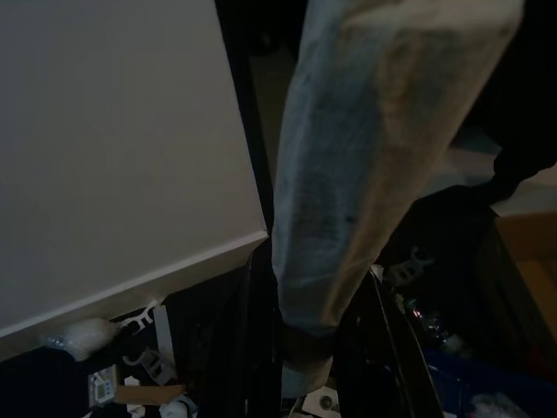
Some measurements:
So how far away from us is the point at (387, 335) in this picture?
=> 0.068m
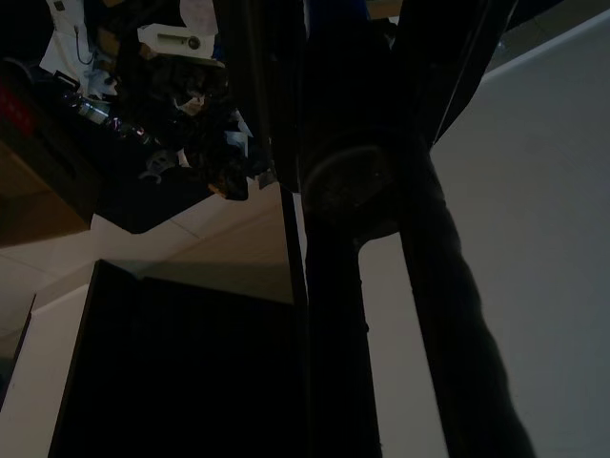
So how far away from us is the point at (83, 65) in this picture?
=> 0.631m
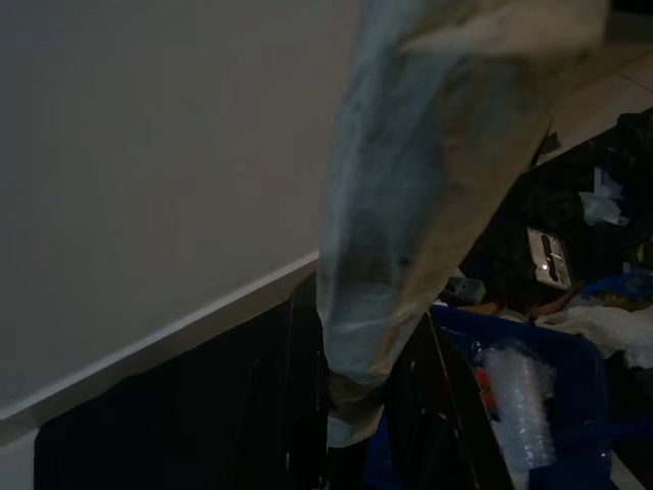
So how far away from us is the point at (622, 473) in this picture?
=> 0.549m
